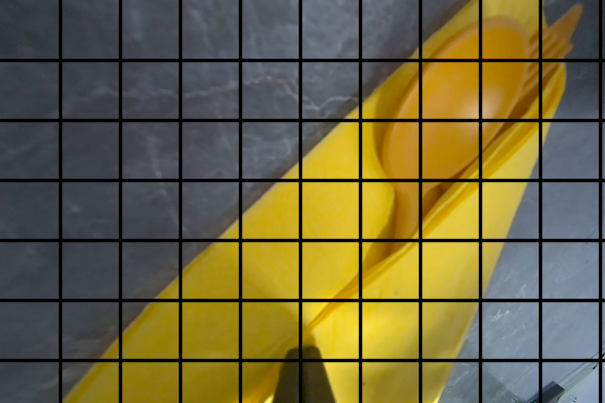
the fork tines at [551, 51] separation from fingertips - 13.4 centimeters
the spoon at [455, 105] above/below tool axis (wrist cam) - 8.3 centimeters up
